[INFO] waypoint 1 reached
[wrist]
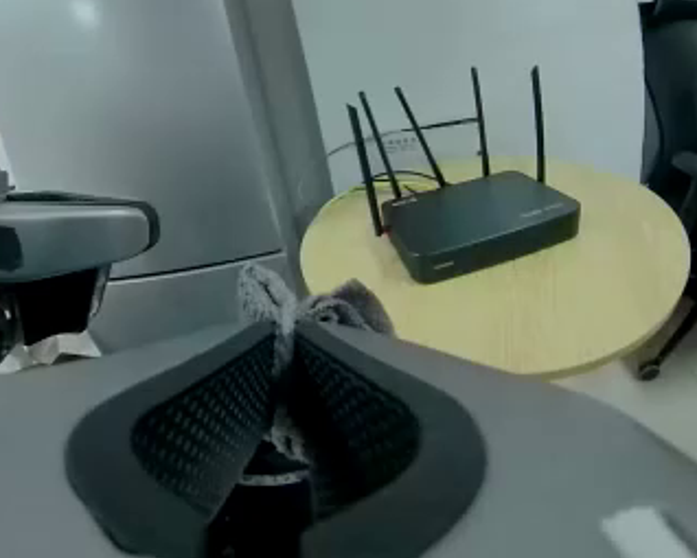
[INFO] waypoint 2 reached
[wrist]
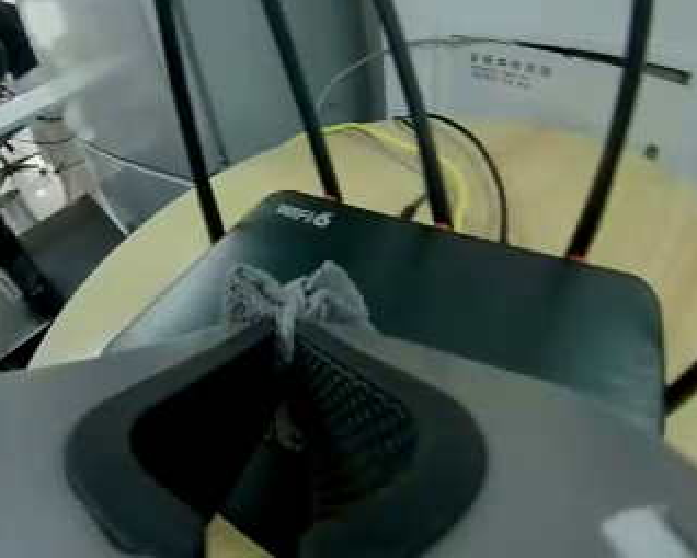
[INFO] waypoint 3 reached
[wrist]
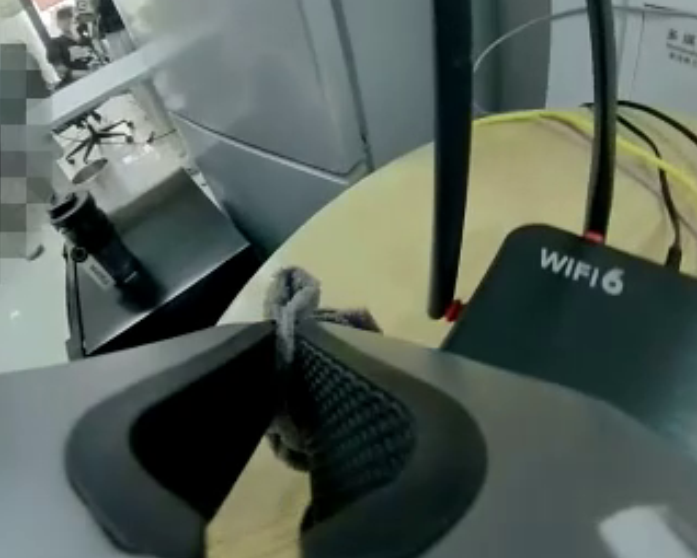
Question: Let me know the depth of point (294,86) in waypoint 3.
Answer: Around 25.8 centimetres

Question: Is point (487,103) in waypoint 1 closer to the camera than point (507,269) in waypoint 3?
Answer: No

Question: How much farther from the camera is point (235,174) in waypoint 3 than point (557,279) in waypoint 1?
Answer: 19.0 centimetres

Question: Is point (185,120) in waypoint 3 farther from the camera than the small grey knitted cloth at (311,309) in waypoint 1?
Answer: Yes

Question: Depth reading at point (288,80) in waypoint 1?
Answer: Around 60.2 centimetres

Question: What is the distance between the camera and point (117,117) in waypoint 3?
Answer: Around 198.7 centimetres

